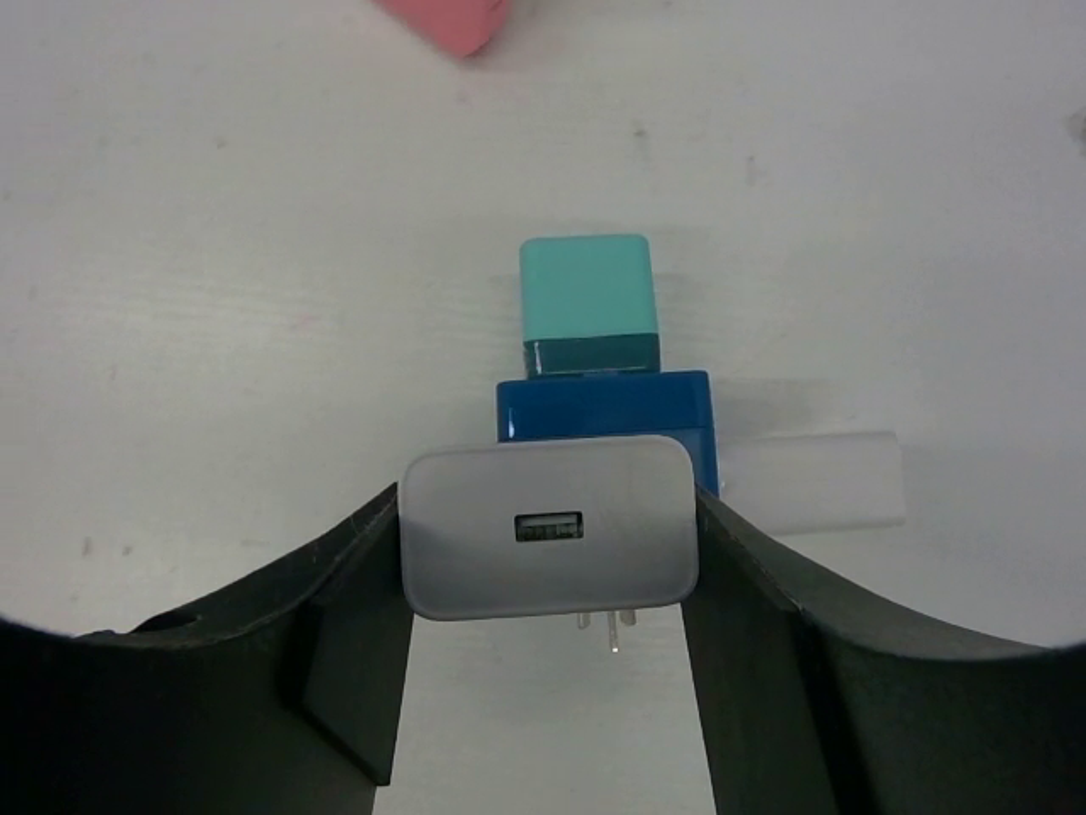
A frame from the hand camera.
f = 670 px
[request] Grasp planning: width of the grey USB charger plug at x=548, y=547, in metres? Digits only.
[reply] 0.031
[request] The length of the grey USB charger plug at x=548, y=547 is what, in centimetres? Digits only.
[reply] 5.4
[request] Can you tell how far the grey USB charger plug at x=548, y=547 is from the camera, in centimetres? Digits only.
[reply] 12.1
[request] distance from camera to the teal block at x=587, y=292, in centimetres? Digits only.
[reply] 19.8
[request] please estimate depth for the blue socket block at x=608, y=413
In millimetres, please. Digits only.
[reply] 178
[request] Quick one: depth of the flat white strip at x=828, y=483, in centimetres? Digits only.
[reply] 20.3
